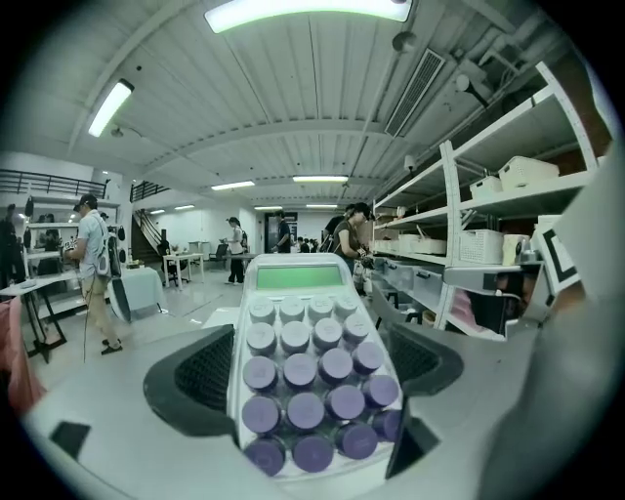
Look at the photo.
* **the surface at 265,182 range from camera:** 3.976 m
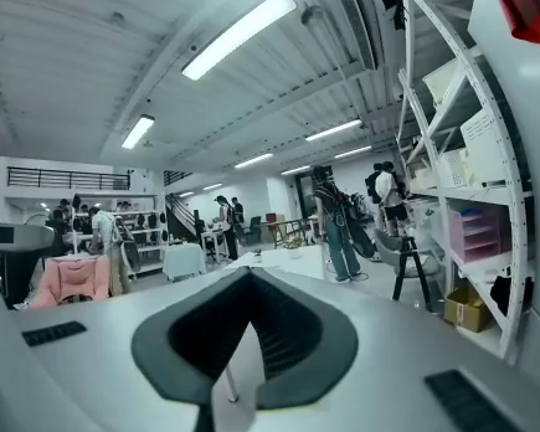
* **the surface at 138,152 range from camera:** 3.850 m
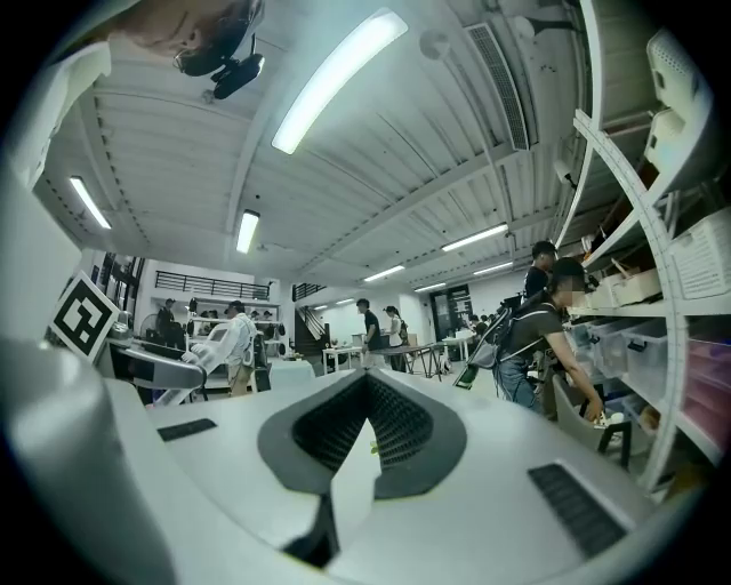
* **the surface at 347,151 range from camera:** 1.545 m
